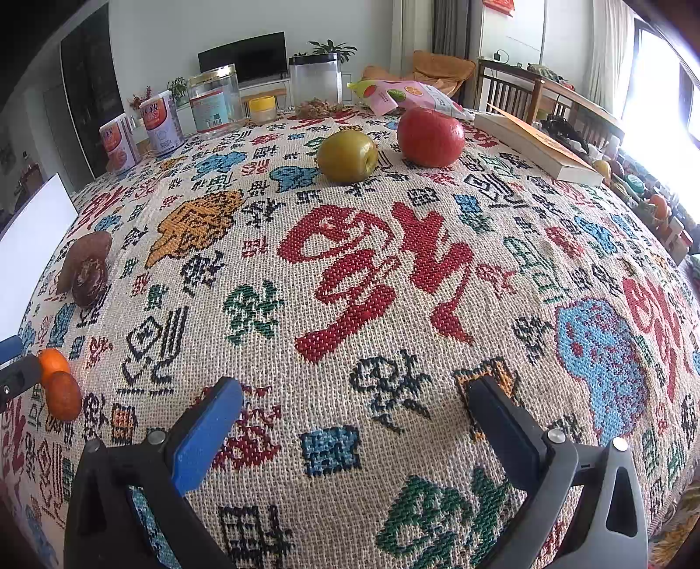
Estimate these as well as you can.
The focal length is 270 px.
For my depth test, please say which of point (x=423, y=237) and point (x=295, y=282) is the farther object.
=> point (x=423, y=237)
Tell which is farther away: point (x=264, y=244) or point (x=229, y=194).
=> point (x=229, y=194)
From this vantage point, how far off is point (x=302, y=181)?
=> 224 millimetres
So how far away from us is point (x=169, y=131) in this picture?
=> 319 millimetres
